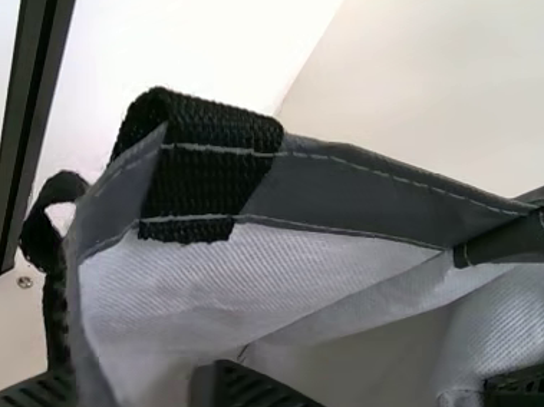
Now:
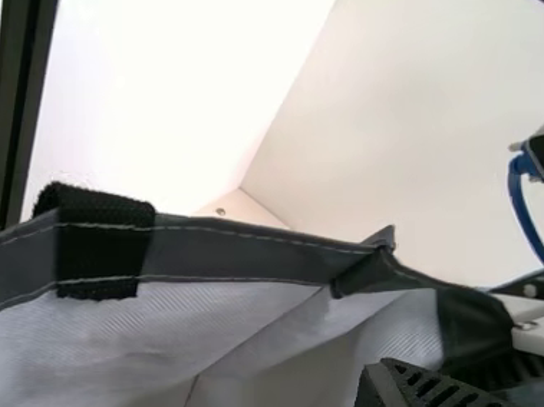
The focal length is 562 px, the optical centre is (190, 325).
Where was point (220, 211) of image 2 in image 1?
hidden
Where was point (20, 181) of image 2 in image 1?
[40, 105]
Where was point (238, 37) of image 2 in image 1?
out of view
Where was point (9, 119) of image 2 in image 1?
[32, 30]
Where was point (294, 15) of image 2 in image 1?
out of view
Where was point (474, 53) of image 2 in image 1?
out of view
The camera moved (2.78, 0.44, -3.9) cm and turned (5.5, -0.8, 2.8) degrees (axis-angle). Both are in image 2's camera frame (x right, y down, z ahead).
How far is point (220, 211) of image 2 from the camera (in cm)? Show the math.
Match in image 1: hidden, so can't triangulate
Depth: about 81.4 cm
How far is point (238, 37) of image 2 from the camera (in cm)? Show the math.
Match in image 1: out of view, so can't triangulate
Depth: about 55.6 cm
